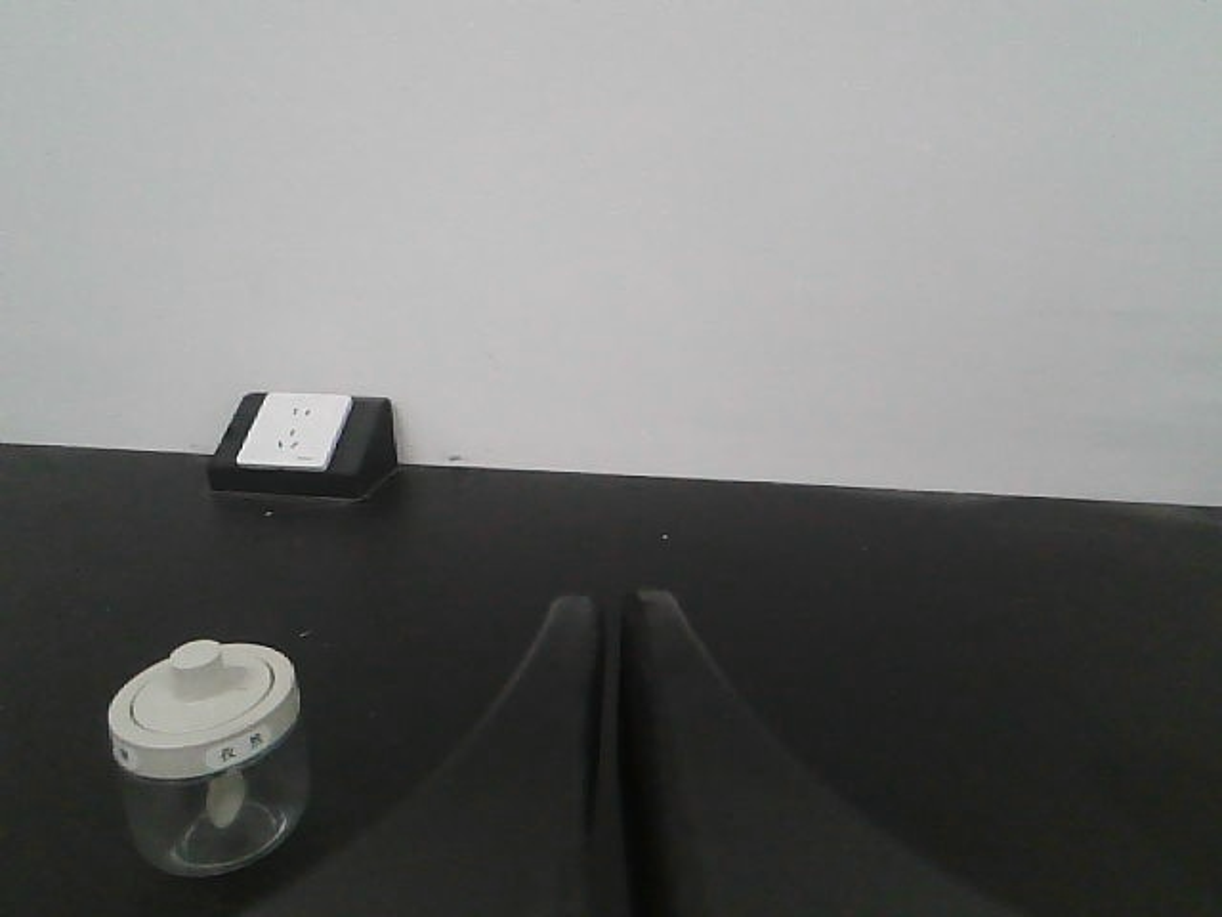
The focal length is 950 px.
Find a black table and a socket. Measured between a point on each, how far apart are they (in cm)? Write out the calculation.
Black table: at (955, 631), depth ≈ 64.1 cm
Socket: at (302, 442), depth ≈ 87.9 cm
Gap across the image ≈ 53.1 cm
Depth gap = 87.9 - 64.1 = 23.8 cm
Distance = √(gap across the image² + depth gap²) = √(53.1² + 23.8²) = 58.2 cm
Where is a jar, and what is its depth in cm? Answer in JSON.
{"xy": [207, 757], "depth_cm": 41.1}
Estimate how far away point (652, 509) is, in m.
0.826
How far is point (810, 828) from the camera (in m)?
0.071
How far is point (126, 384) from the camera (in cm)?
96.8
